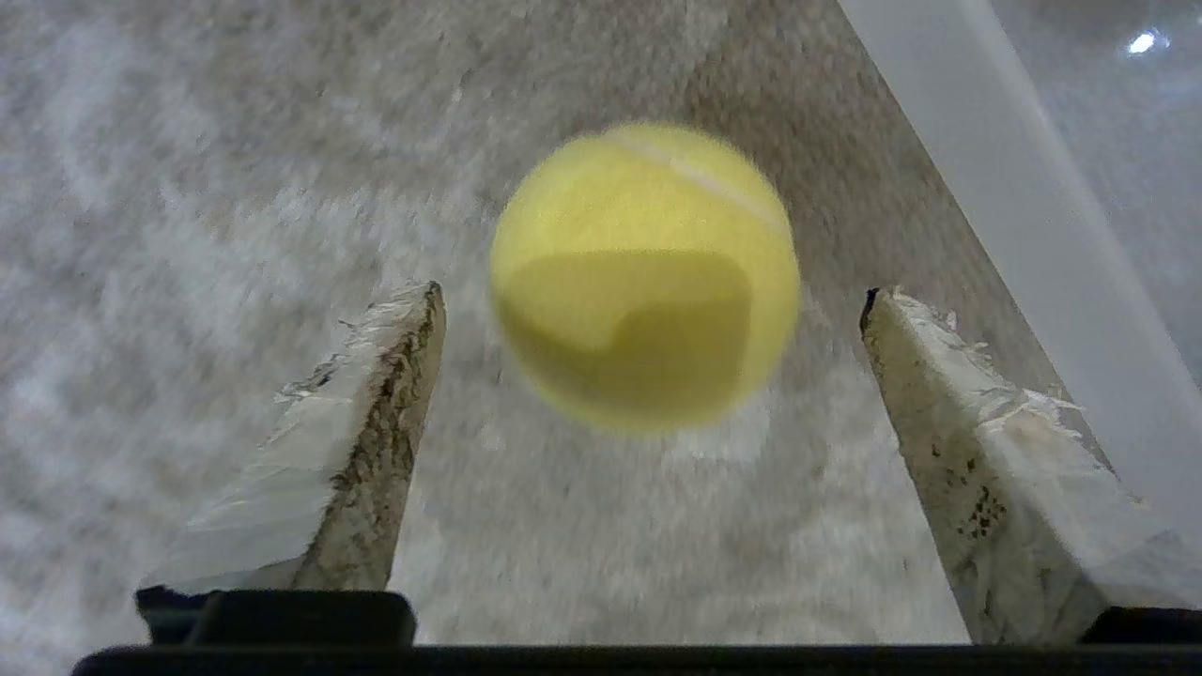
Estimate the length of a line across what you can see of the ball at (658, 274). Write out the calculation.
Physical size: about 6.4 cm
Edges: (494, 308), (792, 248)
Apparent size = sqrt((792 - 494)^2 + (308 - 248)^2) = 304 px
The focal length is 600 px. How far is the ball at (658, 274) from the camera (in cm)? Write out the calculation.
Depth = focal length * physical size / apparent size = 600 * 6.4 / 304 = 12.6 cm
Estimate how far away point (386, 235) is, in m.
0.175
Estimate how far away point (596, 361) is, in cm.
12.5
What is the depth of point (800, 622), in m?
0.207
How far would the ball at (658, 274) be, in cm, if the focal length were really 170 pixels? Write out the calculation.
Depth = focal length * physical size / apparent size = 170 * 6.4 / 304 = 3.6 cm
